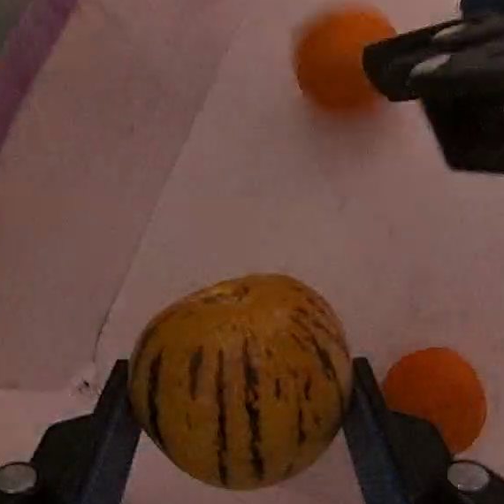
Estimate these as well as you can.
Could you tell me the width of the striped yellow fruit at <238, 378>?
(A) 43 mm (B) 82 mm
(A)

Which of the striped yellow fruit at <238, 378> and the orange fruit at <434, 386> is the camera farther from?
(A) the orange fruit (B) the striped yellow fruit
(A)

